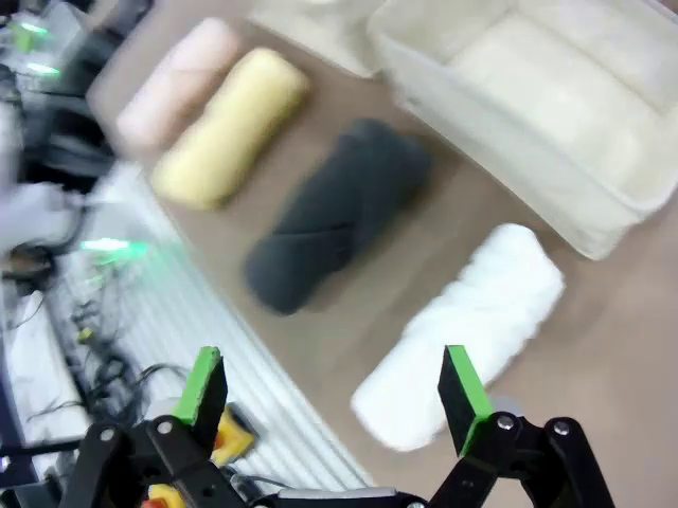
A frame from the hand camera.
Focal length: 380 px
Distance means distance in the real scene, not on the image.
1. Could you work out the distance between pixel 433,152 and pixel 33,399?
about 46.8 in
2. Depth of pixel 433,152 from the viewer?
about 15.6 in
3. Who's farther from the camera here, the white towel at 466,327 or pixel 140,405?
pixel 140,405
4. Is pixel 442,110 located more distant from the camera compared to pixel 273,394? Yes or no?
no
5. camera to pixel 470,439 distance pls
about 4.0 in
6. Quick one: depth of pixel 577,368?
about 12.3 in
7. Estimate depth: pixel 33,399.
about 31.8 in
